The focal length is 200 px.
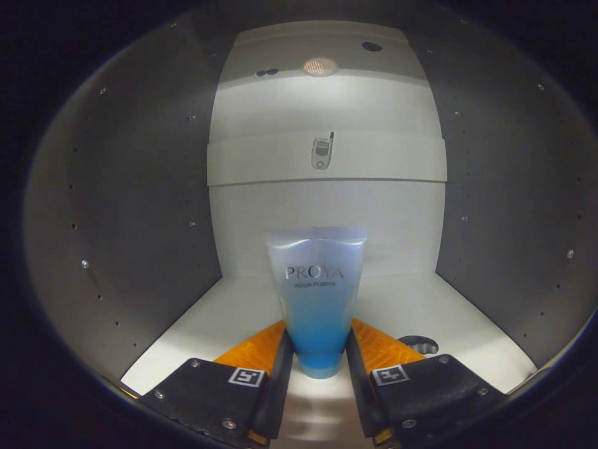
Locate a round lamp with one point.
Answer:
(320,66)

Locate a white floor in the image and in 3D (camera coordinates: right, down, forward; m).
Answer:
(211,318), at (-0.102, 0.118, 0.192)

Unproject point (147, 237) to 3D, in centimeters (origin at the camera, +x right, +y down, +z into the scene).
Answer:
(-14.8, 1.2, 15.8)

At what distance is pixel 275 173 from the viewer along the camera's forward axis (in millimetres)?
251

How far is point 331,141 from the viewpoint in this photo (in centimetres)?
23.5

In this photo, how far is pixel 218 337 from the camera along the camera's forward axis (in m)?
0.16

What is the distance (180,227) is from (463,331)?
333mm

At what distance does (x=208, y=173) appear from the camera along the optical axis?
26.2cm

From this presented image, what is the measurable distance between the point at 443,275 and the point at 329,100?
0.33 metres

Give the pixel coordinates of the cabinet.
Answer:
(124, 212)

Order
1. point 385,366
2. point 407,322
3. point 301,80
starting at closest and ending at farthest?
point 385,366, point 407,322, point 301,80

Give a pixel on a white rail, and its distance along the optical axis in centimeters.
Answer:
(267, 159), 24.9 centimeters

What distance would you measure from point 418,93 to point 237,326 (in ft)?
1.39

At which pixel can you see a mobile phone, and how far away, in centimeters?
[322, 153], 23.9 centimeters

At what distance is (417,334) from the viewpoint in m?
0.14

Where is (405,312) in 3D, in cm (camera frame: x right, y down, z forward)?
(11.5, 11.1, 18.1)

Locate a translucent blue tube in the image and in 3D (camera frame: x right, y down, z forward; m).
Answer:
(317, 293), at (0.008, 0.035, 0.086)

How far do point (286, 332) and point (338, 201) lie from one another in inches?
7.29

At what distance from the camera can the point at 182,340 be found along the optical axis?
0.15m

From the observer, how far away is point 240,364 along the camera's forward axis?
0.249 ft

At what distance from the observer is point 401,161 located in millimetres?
227

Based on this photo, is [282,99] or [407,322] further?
[282,99]

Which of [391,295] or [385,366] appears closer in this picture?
[385,366]
